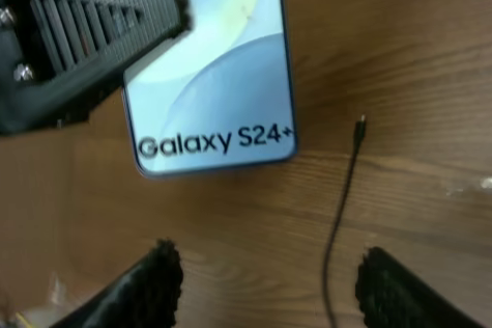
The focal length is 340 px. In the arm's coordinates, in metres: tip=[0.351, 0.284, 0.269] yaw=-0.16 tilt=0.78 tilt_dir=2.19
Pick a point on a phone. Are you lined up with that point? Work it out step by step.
Phone: pixel (210, 106)
Where the gripper would land if it went straight down: (442, 199)
Gap right in the image ≈ -0.054 m
Gap up in the image ≈ 0.055 m
Image right, in the arm's axes = (cos(yaw), sin(yaw)) = (cos(-0.16), sin(-0.16)) = (0.987, -0.159)
Image up, in the arm's axes = (-sin(yaw), cos(yaw)) = (0.159, 0.987)
Move = gap right × image right + gap up × image up = -0.054 × (0.987, -0.159) + 0.055 × (0.159, 0.987) = (-0.045, 0.063) m
New position = tip + move = (0.351, 0.284) + (-0.045, 0.063) = (0.306, 0.347) m
Distance to move = √((-0.045)² + 0.063²) = 0.077 m
Lined up (within 0.02 m)? 0.077 ≥ 0.02, so no
